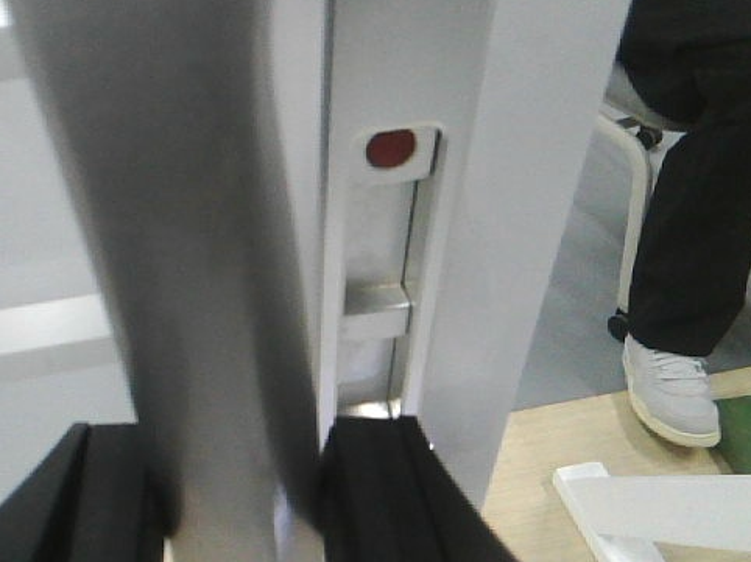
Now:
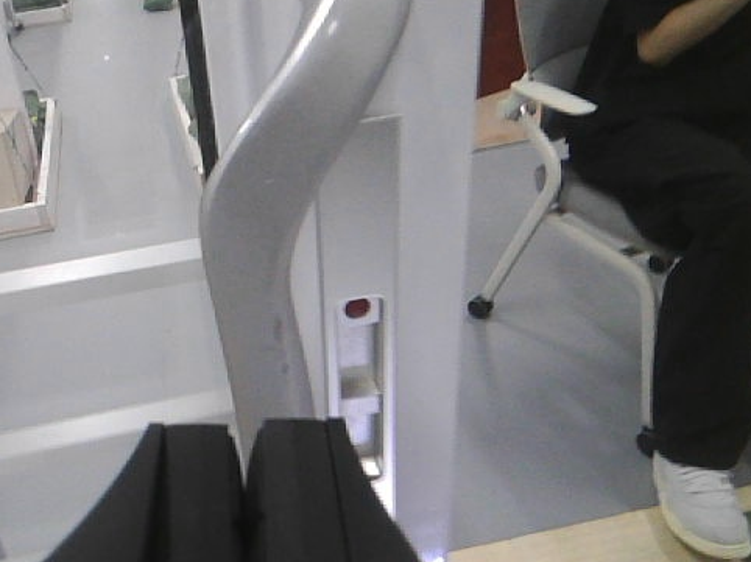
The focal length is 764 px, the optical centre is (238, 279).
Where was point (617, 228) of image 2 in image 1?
[618, 95]
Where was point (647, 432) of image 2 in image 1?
[621, 315]
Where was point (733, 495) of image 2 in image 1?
[705, 384]
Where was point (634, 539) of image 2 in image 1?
[598, 424]
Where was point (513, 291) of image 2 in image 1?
hidden
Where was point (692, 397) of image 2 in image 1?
[677, 282]
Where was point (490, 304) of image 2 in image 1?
hidden
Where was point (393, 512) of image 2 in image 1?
hidden
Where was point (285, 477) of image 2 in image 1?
on the gripper
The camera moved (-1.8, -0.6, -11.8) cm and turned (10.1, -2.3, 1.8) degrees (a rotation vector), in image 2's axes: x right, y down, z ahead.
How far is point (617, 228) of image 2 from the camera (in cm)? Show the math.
In image 1: (618, 95)
Lens distortion: small
Corrected for the turn = (618, 95) rotated by (-10.1, 2.3, -1.8) degrees = (642, 219)
Shift in x = 642 - 617 = 25 px
Pixels from centre = 642 - 238 = 404 px
Depth = (focal length * move right - pixels from centre * move ahead) / shift = (764 * (-1.8) - 404 * (-11.8)) / 25 = (-1375.2 - (-4767.2)) / 25 = 3392 / 25 = 135.7 cm
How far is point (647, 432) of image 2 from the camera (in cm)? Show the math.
In image 1: (621, 315)
Lens distortion: small
Corrected for the turn = (621, 315) rotated by (-10.1, 2.3, -1.8) degrees = (673, 442)
Shift in x = 673 - 647 = 26 px
Pixels from centre = 673 - 238 = 435 px
Depth = (focal length * move right - pixels from centre * move ahead) / shift = (764 * (-1.8) - 435 * (-11.8)) / 26 = (-1375.2 - (-5133)) / 26 = 3757.8 / 26 = 144.5 cm
